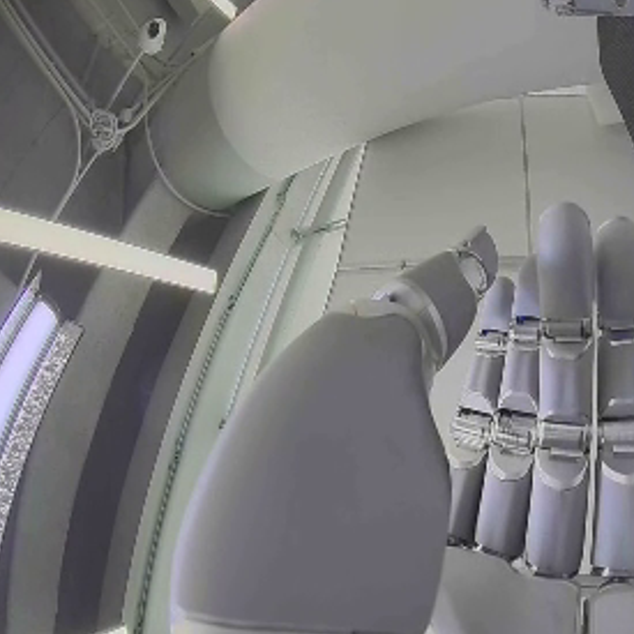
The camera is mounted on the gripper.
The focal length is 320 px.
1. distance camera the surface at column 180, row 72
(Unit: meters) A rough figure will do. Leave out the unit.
1.6
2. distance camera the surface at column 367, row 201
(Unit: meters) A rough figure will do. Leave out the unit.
1.6
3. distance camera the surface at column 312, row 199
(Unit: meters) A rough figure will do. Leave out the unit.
2.4
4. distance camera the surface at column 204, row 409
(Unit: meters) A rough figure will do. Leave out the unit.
1.6
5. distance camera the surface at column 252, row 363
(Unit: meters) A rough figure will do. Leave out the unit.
1.8
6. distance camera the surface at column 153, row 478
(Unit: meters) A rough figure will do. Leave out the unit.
1.2
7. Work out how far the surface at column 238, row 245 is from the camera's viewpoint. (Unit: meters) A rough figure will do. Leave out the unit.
1.9
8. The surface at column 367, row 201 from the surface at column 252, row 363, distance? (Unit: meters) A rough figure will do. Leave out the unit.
0.9
